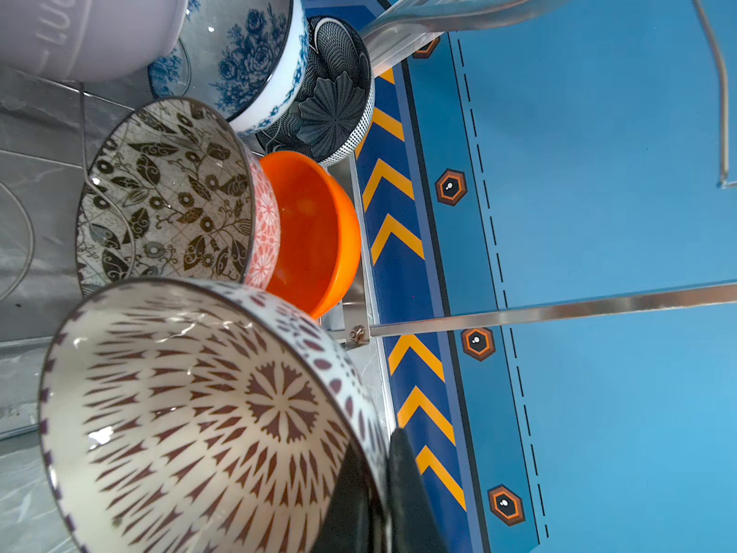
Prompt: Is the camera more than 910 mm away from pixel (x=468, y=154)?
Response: No.

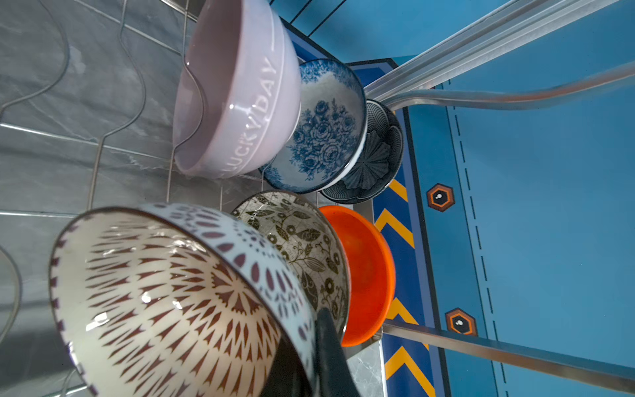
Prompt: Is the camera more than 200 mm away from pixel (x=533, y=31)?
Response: Yes.

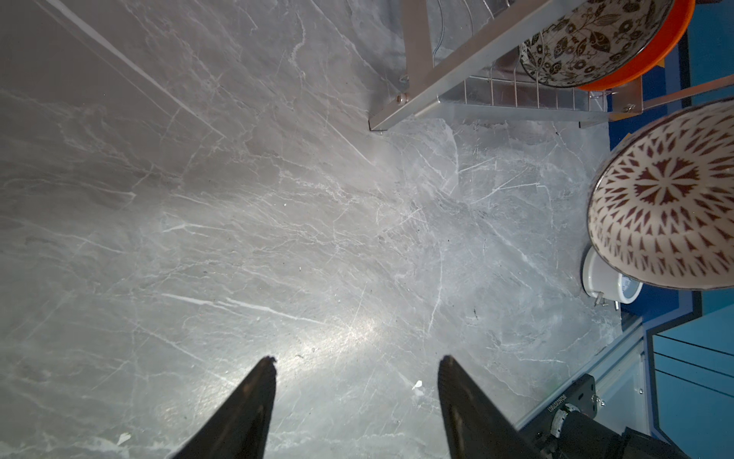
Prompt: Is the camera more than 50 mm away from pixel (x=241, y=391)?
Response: Yes.

